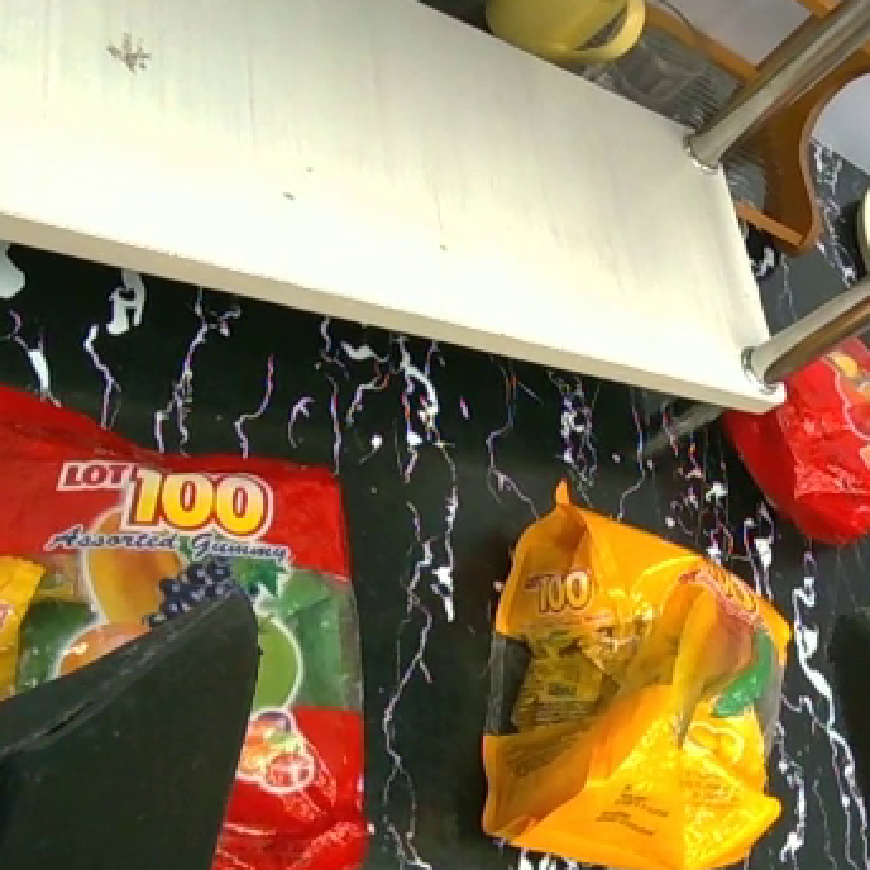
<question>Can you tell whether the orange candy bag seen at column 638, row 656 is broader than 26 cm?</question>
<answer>no</answer>
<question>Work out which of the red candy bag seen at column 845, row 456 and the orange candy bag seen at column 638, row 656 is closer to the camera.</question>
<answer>the orange candy bag</answer>
